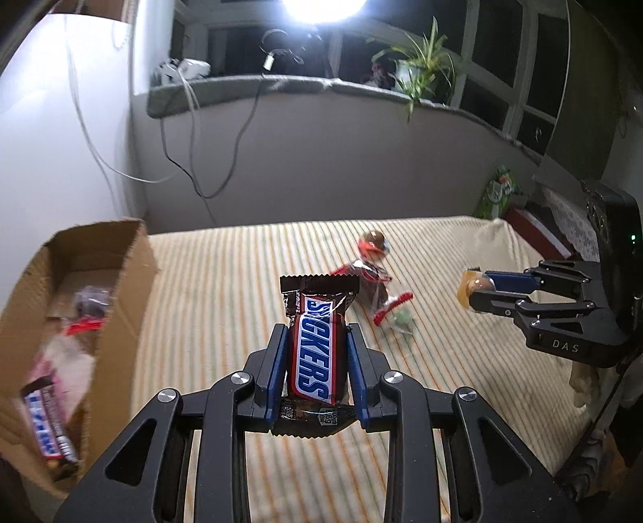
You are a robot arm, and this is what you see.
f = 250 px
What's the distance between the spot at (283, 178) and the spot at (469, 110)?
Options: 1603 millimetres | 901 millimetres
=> 1603 millimetres
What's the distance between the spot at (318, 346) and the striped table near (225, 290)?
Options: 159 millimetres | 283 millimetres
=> 159 millimetres
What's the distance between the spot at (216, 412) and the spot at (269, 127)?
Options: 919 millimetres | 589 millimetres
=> 589 millimetres
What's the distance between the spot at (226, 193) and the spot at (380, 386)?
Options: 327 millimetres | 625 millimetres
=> 625 millimetres
